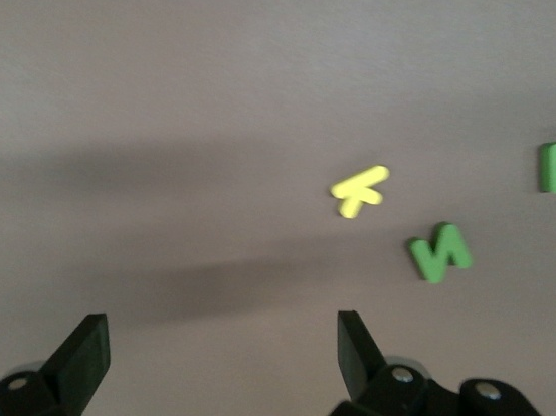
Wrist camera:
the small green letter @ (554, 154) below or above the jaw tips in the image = Above.
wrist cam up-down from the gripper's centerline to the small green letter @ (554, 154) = Up 6.5 centimetres.
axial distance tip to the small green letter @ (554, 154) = 7.4 centimetres.
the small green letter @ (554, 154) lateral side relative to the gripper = Right.
